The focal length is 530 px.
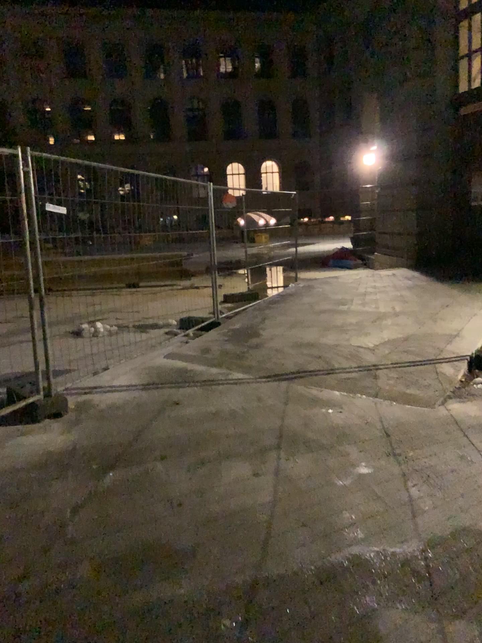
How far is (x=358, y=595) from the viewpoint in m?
2.03

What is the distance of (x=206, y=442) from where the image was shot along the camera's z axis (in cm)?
351

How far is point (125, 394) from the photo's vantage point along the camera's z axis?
448 cm

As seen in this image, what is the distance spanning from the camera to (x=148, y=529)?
250 centimetres

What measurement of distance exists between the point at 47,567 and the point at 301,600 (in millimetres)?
1064

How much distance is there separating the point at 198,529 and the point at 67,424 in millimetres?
1722

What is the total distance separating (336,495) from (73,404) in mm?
2363

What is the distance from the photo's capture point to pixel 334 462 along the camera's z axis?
10.3ft

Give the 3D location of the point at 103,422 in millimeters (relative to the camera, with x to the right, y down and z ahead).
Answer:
(-997, 783, 3891)

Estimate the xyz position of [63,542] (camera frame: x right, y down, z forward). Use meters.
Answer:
(-0.80, 1.03, 2.42)

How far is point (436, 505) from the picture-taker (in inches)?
105

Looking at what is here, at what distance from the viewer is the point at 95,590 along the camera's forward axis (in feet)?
6.88

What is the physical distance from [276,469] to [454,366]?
2541 mm

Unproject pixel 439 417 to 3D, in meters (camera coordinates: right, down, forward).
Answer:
(1.41, 0.73, 3.79)

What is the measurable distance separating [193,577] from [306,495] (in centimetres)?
82

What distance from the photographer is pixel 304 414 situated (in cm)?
397

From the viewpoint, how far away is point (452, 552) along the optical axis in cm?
228
